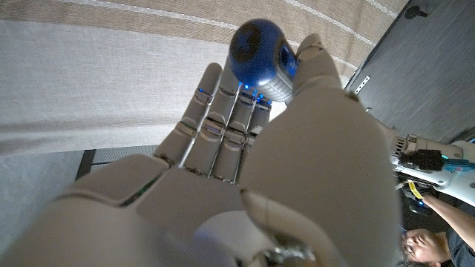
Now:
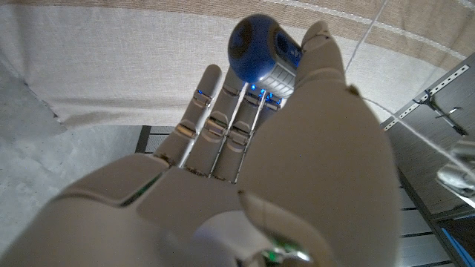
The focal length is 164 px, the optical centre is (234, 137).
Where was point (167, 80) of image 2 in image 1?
[101, 97]
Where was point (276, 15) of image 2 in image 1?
[206, 33]
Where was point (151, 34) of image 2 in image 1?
[75, 49]
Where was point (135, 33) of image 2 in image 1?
[55, 47]
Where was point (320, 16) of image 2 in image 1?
hidden
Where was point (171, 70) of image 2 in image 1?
[105, 86]
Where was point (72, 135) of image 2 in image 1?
out of view
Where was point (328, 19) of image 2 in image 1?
hidden
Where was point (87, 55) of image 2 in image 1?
out of view
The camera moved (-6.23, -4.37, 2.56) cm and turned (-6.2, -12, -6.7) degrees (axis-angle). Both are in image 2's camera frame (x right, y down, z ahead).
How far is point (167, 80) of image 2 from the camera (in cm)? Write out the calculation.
Same point in image 1: (101, 97)
Lens distortion: small
With the camera's turn undone = (101, 97) rotated by (6.2, 12, 6.7) degrees = (153, 72)
Disparity in x = 153 - 167 = -14 px
Pixels from centre = 153 - 234 = -81 px
Depth = (focal length * move right - pixels from centre * move ahead) / disparity = (164 * (-6.23) - (-81) * 2.56) / (-14) = (-1021.72 - (-207.36)) / (-14) = -814.36 / (-14) = 58.2 cm
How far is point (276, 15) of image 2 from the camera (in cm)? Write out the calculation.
Same point in image 1: (206, 33)
Lens distortion: small, but non-square pixels can throw off triangulation
Depth by eye: about 46.5 cm
